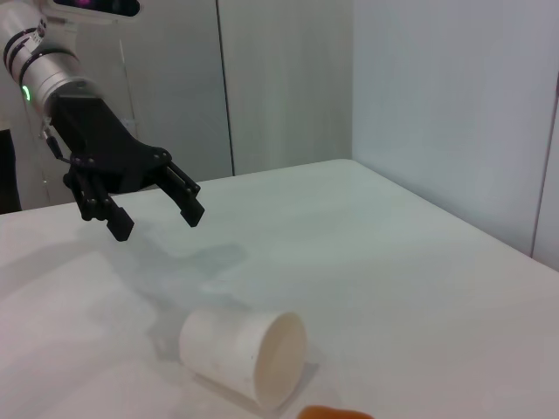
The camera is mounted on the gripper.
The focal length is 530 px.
What is the length of the white paper cup at its widest or tallest, whichever is longer (centimetres)?
=> I'd put the white paper cup at 10.8 centimeters.
will need to grip the white paper cup, how wide is it
Use centimetres.
=> 6.7 centimeters
